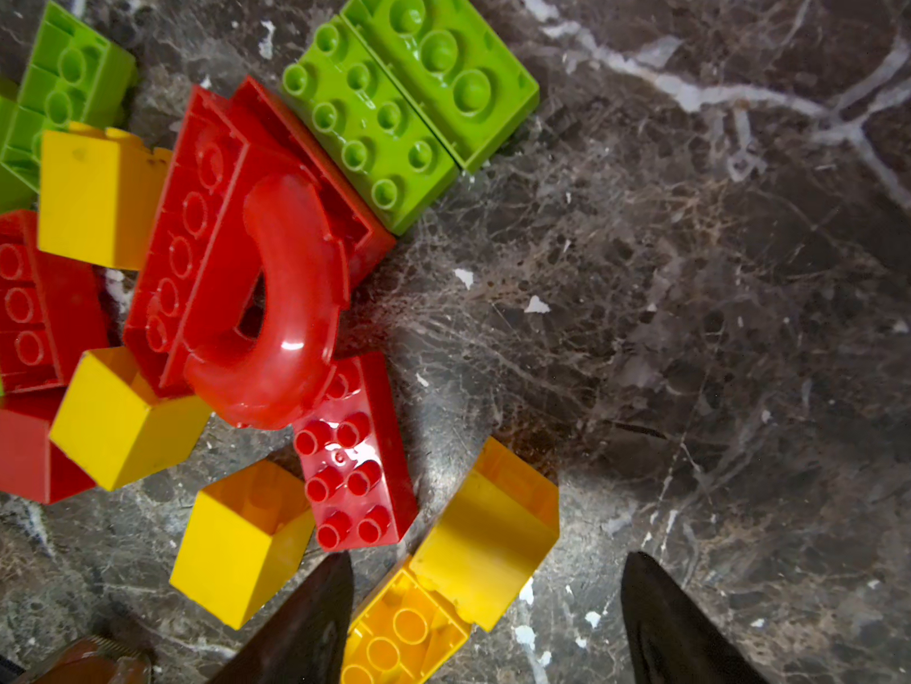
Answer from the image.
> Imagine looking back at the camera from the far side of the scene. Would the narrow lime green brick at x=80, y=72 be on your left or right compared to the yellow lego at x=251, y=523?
right
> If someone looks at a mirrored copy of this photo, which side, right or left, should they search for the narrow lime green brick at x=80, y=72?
right
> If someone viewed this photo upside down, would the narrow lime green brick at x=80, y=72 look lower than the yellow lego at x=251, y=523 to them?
yes
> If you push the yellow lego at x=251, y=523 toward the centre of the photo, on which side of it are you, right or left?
left
